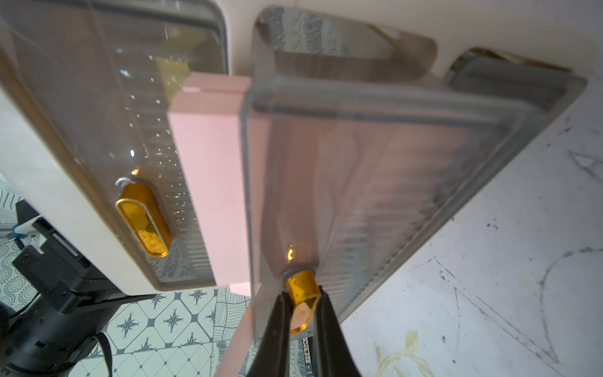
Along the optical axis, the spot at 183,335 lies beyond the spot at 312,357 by 51.7 centimetres.
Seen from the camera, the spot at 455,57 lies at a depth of 7.5 centimetres.
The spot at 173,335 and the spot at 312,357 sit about 70.4 centimetres from each other.
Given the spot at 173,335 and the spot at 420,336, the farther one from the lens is the spot at 173,335.
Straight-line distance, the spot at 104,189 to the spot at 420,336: 26.5 centimetres.
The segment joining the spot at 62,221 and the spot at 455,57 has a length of 19.8 centimetres.
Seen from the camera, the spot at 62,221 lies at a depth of 11.5 centimetres.
